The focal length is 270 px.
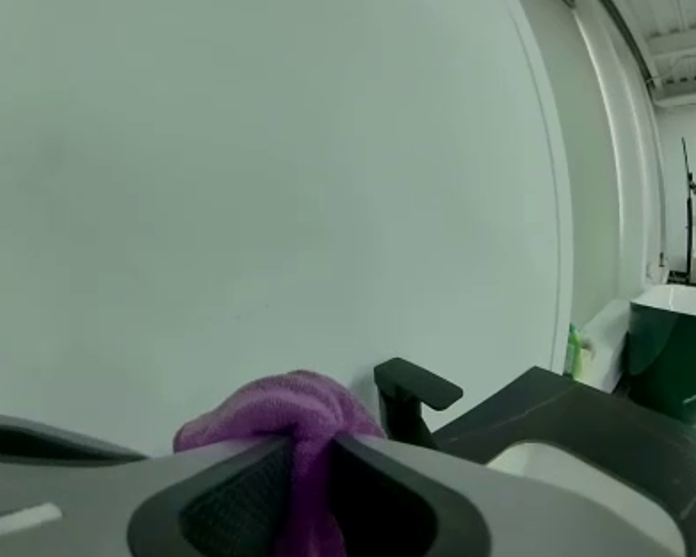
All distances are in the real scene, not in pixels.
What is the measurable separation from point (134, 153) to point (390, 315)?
34.0 cm

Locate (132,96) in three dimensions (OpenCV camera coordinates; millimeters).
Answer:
(-208, -189, 196)

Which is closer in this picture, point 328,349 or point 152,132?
point 152,132

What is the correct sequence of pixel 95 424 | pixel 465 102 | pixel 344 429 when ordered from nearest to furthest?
pixel 344 429
pixel 95 424
pixel 465 102

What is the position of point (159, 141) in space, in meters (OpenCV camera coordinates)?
(-0.179, -0.138, 0.214)

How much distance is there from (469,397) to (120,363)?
0.522 meters

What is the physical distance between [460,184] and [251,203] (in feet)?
0.990

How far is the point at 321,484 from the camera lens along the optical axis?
0.311 feet

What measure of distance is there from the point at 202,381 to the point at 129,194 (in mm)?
202

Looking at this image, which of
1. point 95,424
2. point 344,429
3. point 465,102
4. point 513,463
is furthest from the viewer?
point 465,102

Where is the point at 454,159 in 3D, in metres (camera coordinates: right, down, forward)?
(0.160, -0.179, 0.381)

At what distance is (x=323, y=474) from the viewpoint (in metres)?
0.095

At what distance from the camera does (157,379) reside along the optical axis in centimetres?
22.3

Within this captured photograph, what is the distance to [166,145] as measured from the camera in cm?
21.8

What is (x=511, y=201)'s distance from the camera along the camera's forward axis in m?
0.450

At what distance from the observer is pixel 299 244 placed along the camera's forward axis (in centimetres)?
28.5

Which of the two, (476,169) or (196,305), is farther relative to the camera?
(476,169)

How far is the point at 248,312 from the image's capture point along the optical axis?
264 mm

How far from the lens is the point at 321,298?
0.982 feet

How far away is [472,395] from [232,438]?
18.58 inches

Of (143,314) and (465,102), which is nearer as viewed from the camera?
(143,314)

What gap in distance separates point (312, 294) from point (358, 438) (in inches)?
8.14

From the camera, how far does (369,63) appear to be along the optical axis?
31.0cm
